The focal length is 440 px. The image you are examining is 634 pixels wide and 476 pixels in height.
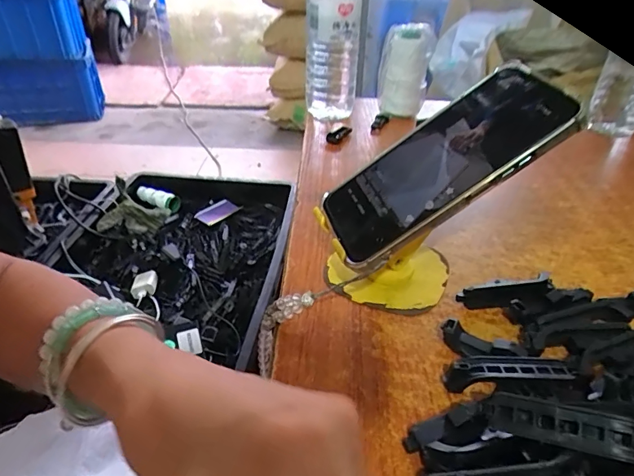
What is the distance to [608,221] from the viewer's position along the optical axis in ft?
1.367

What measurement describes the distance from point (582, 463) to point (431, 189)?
0.530ft

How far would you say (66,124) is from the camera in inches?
83.31

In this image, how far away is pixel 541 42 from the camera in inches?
38.71

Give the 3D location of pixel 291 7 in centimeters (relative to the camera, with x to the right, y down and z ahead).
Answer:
(-9.6, -88.0, 167.2)

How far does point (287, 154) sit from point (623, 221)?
4.901 feet

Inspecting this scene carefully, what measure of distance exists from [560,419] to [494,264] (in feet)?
0.582

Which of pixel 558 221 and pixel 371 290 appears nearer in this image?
pixel 371 290

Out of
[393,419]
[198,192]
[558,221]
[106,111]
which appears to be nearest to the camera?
[393,419]

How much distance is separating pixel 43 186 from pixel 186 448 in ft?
3.419

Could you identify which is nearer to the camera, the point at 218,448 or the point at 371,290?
the point at 218,448

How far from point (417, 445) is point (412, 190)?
151mm

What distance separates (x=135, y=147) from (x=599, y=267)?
192.7 cm

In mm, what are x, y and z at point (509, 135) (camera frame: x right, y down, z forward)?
(119, -63, 271)

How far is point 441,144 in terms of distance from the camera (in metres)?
0.294

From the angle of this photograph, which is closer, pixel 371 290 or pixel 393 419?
pixel 393 419

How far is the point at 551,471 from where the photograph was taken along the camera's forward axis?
0.190 meters

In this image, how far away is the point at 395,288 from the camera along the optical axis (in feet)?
1.076

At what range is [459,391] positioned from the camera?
10.07 inches

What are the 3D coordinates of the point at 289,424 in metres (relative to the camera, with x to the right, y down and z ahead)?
(-0.008, 0.057, 0.132)

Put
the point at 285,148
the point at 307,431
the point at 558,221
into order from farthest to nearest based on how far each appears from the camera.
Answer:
the point at 285,148 → the point at 558,221 → the point at 307,431

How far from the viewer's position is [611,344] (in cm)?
27.4

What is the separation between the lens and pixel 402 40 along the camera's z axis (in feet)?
1.901
